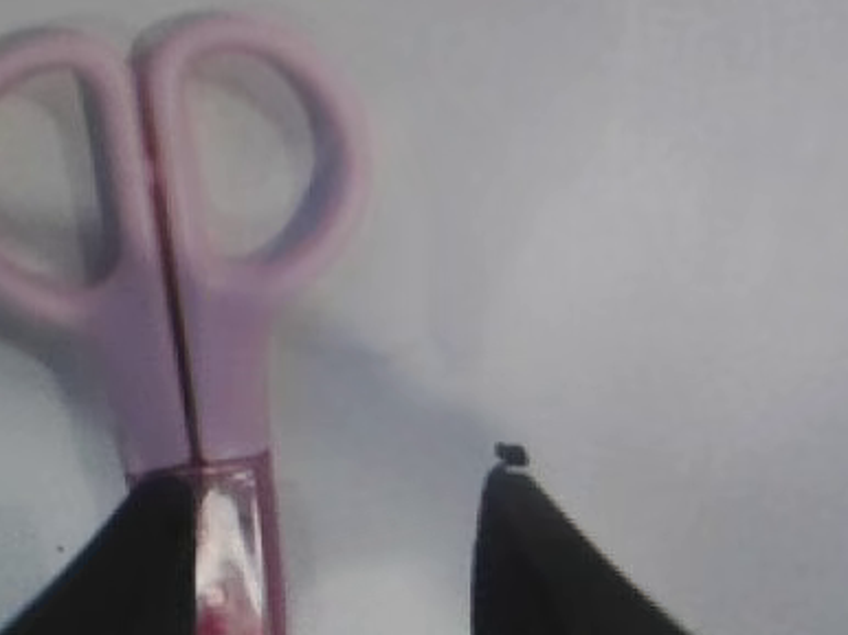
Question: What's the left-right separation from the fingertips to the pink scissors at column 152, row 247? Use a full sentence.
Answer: The side offset from the fingertips to the pink scissors at column 152, row 247 works out to 2.3 centimetres to the left.

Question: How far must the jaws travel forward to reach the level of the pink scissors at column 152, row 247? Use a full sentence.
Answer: The pink scissors at column 152, row 247 lies ahead of the gripper tips, along the gripper axis, by 2.7 centimetres.

